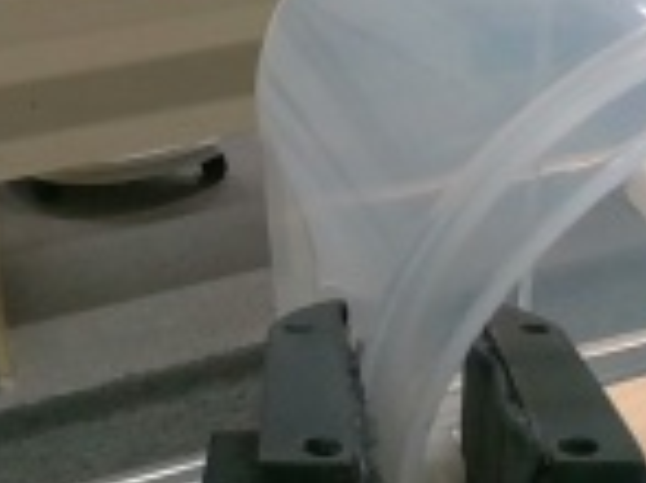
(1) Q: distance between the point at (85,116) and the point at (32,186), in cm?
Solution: 71.0cm
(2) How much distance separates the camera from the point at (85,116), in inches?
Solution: 51.6in
